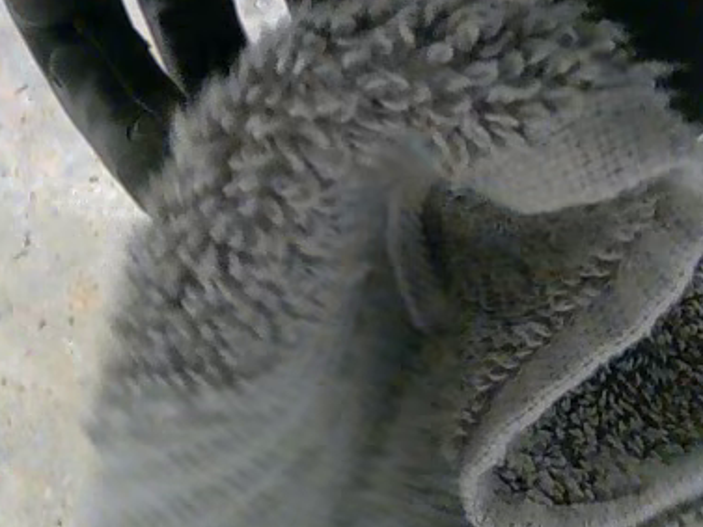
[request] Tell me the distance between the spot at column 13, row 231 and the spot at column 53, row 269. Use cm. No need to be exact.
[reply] About 7 cm.
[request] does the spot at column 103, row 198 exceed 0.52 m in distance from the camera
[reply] Yes.
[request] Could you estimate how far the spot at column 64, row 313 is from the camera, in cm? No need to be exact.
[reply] About 63 cm.
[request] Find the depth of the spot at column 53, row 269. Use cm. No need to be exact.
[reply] About 65 cm.
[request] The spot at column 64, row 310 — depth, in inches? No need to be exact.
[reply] About 25 in.
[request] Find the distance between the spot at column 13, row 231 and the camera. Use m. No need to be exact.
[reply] About 0.68 m.
